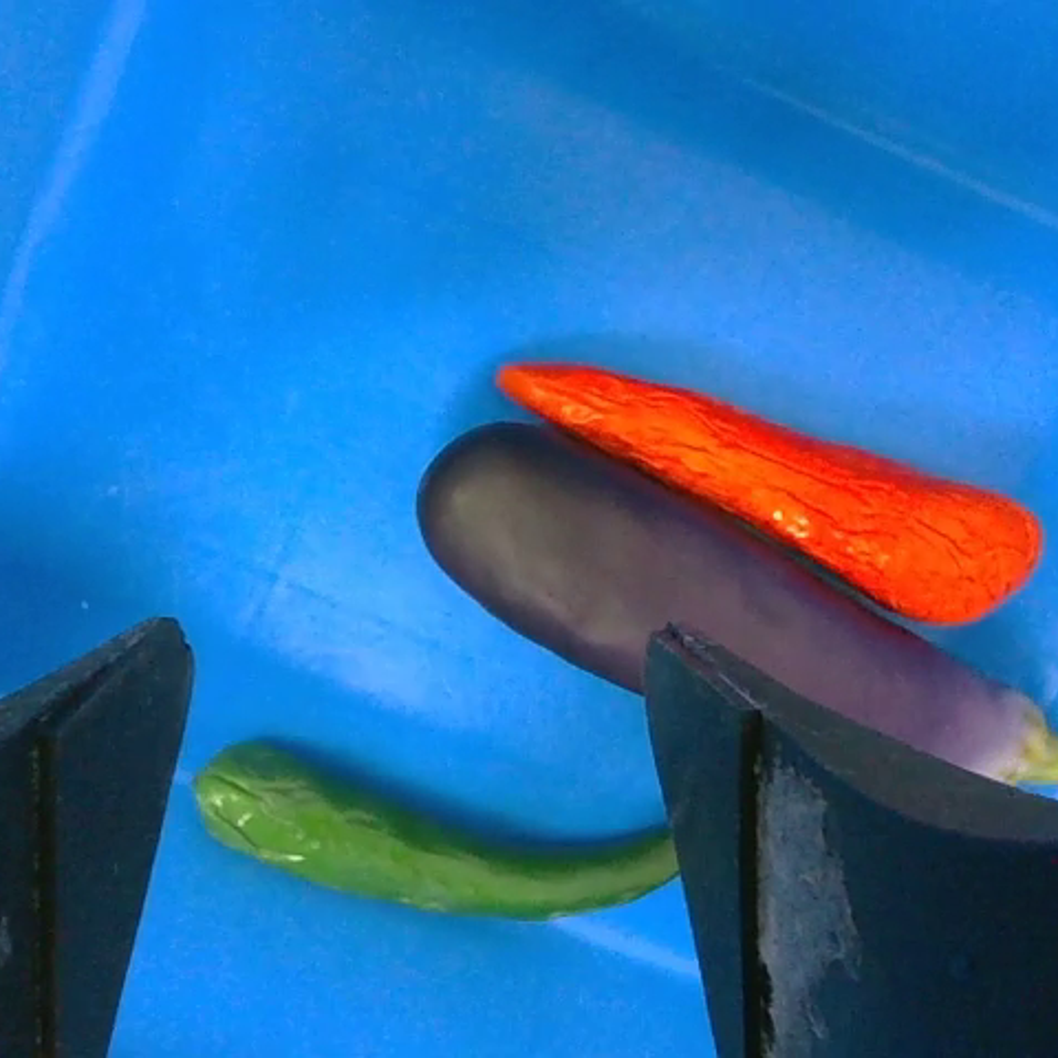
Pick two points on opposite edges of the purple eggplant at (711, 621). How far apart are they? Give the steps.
Physical size ~ 17.4 cm
Edge pixels: (425, 474), (1009, 775)
Size in pixels = sqrt((1009 - 425)**2 + (775 - 474)**2) = 657 px
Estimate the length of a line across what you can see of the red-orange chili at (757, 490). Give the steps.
Physical size ~ 12.6 cm
Edge pixels: (550, 422), (1027, 580)
Size in pixels = sqrt((1027 - 550)**2 + (580 - 422)**2) = 502 px
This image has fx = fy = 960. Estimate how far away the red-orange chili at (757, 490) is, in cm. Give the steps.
Depth = focal length * physical size / size in pixels = 960 * 12.6 / 502 = 24.1 cm
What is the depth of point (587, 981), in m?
0.277
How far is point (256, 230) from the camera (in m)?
0.252
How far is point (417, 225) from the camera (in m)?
0.252
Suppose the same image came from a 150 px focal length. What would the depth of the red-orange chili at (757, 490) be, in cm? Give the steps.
Depth = focal length * physical size / size in pixels = 150 * 12.6 / 502 = 3.8 cm
